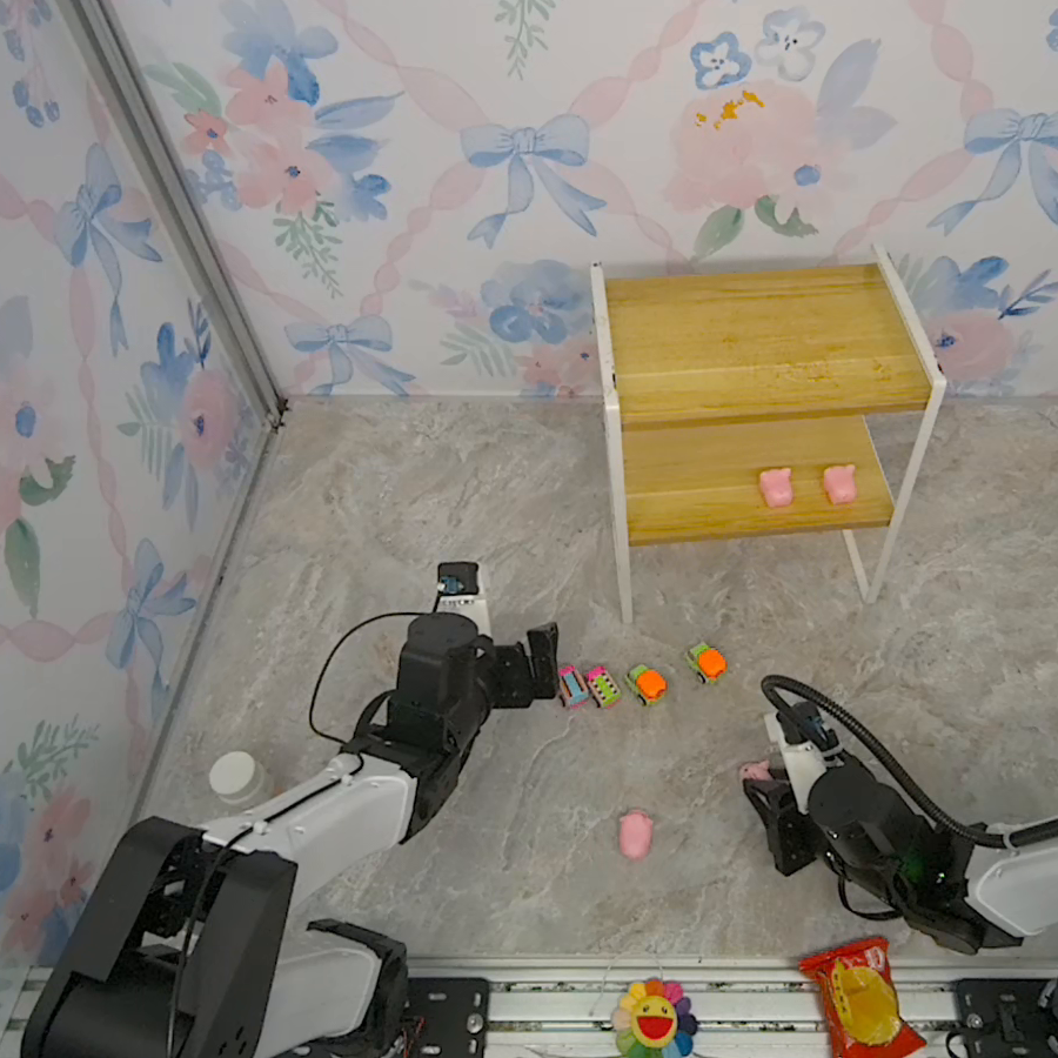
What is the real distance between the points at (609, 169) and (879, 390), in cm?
43.4
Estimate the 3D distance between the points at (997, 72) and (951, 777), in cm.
72.9
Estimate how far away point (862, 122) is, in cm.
94.9
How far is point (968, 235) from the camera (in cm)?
105.3
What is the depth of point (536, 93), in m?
0.93
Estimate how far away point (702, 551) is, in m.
1.07
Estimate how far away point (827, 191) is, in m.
1.01
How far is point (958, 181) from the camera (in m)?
1.00
